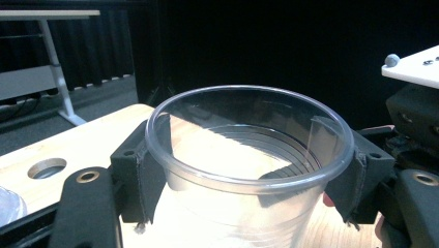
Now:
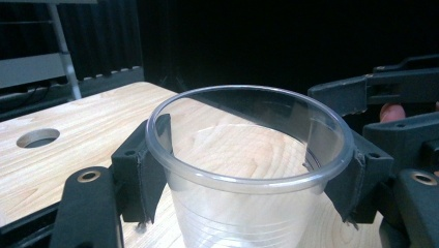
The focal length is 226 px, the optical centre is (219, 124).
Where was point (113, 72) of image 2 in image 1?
[104, 81]
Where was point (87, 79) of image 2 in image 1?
[78, 88]
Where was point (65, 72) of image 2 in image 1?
[56, 84]
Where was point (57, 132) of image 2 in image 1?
[64, 161]
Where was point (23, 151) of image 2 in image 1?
[34, 182]
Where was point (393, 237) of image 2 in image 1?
on the gripper
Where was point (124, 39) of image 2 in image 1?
[115, 48]
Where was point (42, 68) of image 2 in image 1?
[33, 81]
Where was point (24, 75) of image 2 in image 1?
[14, 89]
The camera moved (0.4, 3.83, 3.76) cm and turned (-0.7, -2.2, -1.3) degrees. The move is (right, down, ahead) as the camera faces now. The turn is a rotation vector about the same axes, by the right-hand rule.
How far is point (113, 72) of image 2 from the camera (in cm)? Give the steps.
Match in image 1: (104, 81)
Lens distortion: small
With the camera's turn undone = (104, 81) rotated by (0.7, 2.2, 1.3) degrees = (115, 76)
Disparity in y = 76 − 72 = 4 px, too small to triangulate
Depth ≈ 227.2 cm
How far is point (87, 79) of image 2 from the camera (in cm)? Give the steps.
Match in image 1: (78, 88)
Lens distortion: small
With the camera's turn undone = (78, 88) rotated by (0.7, 2.2, 1.3) degrees = (90, 83)
Disparity in y = 83 − 79 = 4 px, too small to triangulate
Depth ≈ 207.7 cm
